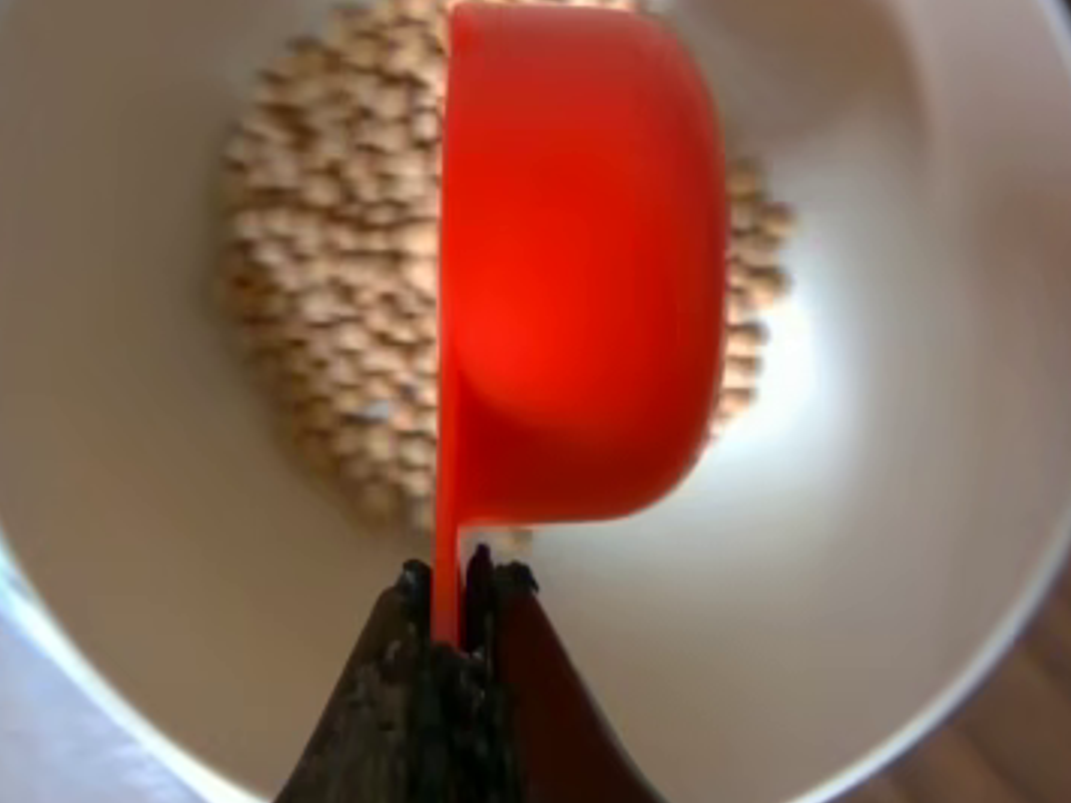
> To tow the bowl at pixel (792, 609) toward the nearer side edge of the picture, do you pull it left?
no
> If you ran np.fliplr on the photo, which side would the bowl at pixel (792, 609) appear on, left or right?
left
